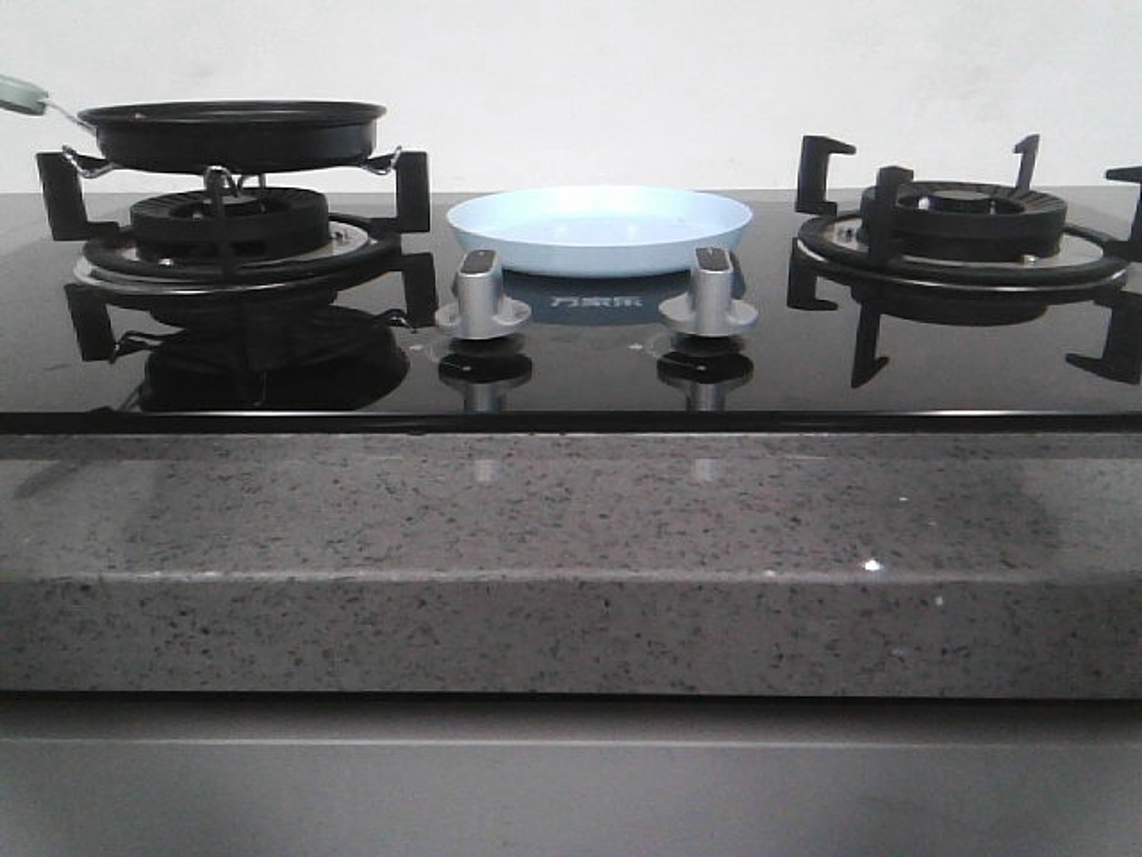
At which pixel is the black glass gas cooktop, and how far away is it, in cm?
(595, 356), 84.8 cm
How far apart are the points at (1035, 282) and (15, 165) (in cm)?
83.6
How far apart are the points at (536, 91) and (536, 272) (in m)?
0.36
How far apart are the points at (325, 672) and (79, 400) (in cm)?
76.5
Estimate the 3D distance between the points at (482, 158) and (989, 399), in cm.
53.4
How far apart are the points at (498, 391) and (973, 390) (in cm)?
64.4
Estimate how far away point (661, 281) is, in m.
0.47
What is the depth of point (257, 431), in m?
0.31
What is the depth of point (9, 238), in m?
0.82
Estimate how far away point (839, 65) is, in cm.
74.7
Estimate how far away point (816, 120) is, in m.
0.76
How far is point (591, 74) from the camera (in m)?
0.75
